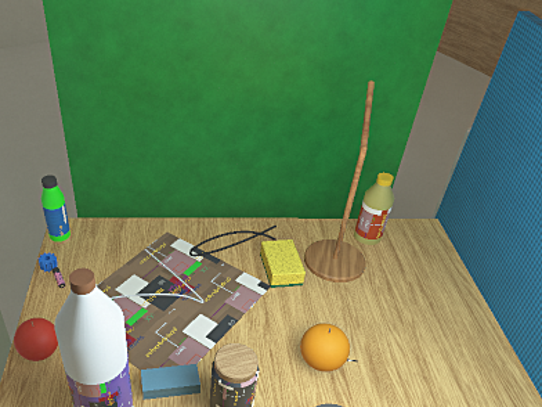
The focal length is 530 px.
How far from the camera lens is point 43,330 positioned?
0.822m

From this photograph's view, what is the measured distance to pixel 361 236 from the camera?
1.197m

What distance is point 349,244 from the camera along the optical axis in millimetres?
1174

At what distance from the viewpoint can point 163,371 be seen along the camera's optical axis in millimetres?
835

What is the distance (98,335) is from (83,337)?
18 millimetres

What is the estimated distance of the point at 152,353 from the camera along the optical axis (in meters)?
0.889

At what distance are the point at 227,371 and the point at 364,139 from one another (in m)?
0.490

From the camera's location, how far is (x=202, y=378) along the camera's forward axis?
86.3 cm

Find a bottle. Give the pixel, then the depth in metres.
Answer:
[96, 360], 0.626 metres

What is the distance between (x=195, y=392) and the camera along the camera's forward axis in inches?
32.88

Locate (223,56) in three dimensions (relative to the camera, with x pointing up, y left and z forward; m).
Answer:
(0.353, 0.117, 1.323)

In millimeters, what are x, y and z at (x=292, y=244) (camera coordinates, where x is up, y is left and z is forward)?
(-85, -44, 1116)

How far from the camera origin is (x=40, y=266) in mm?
1015

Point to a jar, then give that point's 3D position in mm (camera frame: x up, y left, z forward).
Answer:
(232,384), at (-254, 52, 731)

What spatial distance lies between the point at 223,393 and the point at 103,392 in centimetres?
17.5
